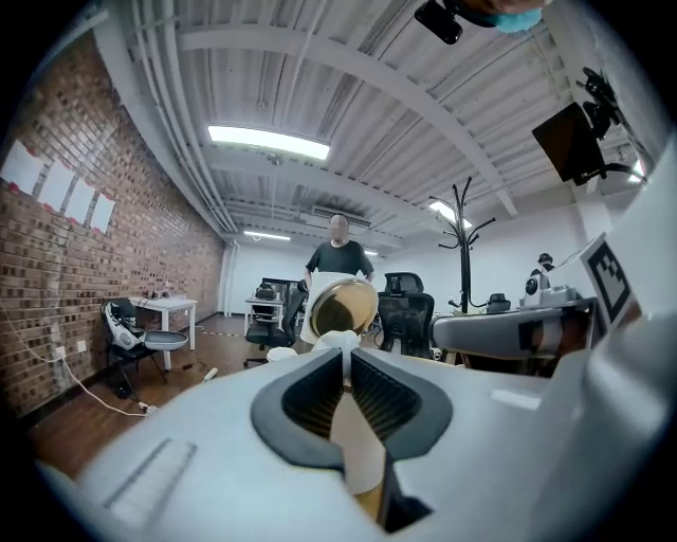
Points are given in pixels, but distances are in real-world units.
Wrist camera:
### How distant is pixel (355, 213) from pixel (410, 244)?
around 2.09m

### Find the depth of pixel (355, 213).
around 3.64m

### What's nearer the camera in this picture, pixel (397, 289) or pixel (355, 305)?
pixel (355, 305)

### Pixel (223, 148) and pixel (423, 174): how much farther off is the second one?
around 0.55m

